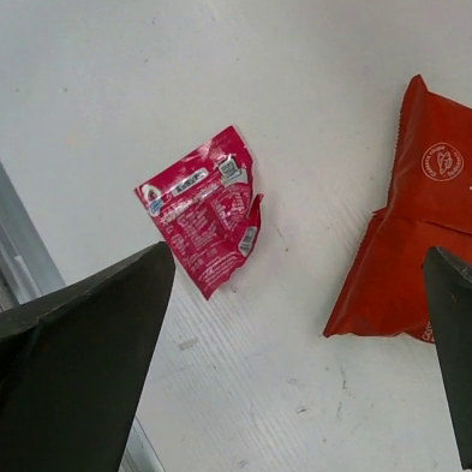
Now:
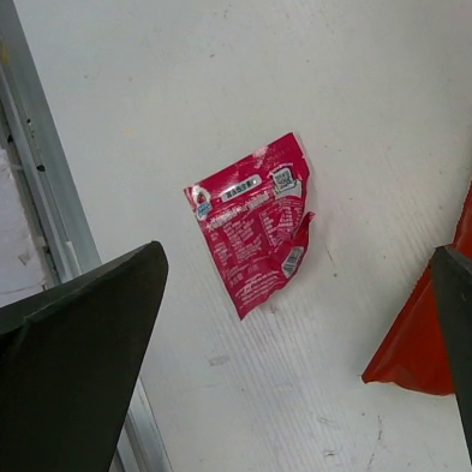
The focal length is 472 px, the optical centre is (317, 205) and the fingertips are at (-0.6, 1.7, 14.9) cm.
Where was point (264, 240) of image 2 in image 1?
[219, 226]
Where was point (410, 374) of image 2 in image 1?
[364, 322]
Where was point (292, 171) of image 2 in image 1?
[236, 160]
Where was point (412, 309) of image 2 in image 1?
[359, 267]
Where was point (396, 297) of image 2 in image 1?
[343, 260]
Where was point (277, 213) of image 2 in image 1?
[228, 200]
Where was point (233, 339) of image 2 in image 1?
[199, 322]
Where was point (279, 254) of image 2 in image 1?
[234, 235]
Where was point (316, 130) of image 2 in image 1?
[253, 121]
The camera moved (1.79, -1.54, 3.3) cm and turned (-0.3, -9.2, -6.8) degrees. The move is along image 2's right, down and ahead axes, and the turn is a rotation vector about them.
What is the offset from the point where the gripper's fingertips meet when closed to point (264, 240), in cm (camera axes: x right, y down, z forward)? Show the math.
Same point in image 1: (219, 226)
Lens distortion: small
With the camera's turn undone = (219, 226) rotated by (0.3, 9.2, 6.8) degrees = (294, 216)
Parallax in x = 294 − 264 = 30 px
Pixels from centre = 294 − 317 = -23 px
Depth = (focal length × move right − pixels from centre × move ahead) / parallax = (472 × 1.79 − (-23) × 3.3) / 30 = (844.88 − (-75.9)) / 30 = 920.78 / 30 = 30.7 cm
Right of the camera = (x − centre x) × depth / focal length = (264 − 317) × 30.7 / 472 = -3.4 cm
Down from the camera = (y − centre y) × depth / focal length = (240 − 205) × 30.7 / 472 = 2.3 cm
From the fingertips = (right, down, depth) − fingertips = (-3.4, 2.3, 30.7) − (-0.6, 1.7, 14.9) = (-2.8, 0.6, 15.8) cm
Between the fingers? no
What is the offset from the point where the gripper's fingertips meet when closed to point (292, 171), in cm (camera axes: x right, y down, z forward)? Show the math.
Same point in image 1: (236, 160)
Lens distortion: small
With the camera's turn undone = (236, 160) rotated by (0.3, 9.2, 6.8) degrees = (318, 153)
Parallax in x = 318 − 292 = 26 px
Pixels from centre = 318 − 317 = 1 px
Depth = (focal length × move right − pixels from centre × move ahead) / parallax = (472 × 1.79 − 1 × 3.3) / 26 = (844.88 − 3.3) / 26 = 841.58 / 26 = 32.4 cm
Right of the camera = (x − centre x) × depth / focal length = (292 − 317) × 32.4 / 472 = -1.7 cm
Down from the camera = (y − centre y) × depth / focal length = (171 − 205) × 32.4 / 472 = -2.3 cm
From the fingertips = (right, down, depth) − fingertips = (-1.7, -2.3, 32.4) − (-0.6, 1.7, 14.9) = (-1.1, -4.0, 17.5) cm
Between the fingers? no
